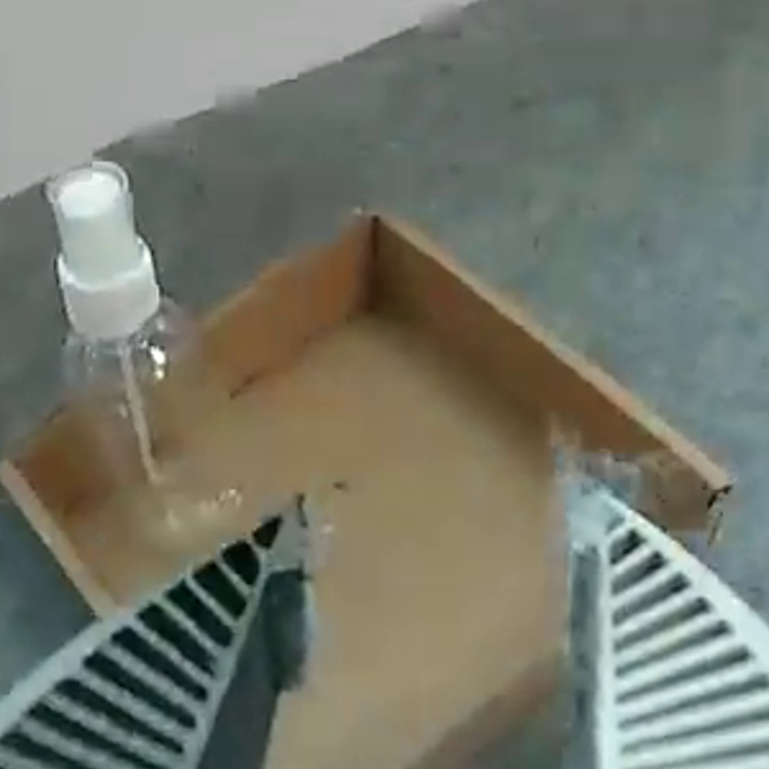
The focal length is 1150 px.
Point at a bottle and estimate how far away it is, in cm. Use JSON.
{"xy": [142, 380], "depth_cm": 31.1}
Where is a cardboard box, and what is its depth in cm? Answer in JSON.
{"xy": [398, 393], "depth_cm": 39.6}
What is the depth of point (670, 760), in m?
0.089
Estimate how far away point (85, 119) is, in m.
0.479
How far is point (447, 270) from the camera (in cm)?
37.3
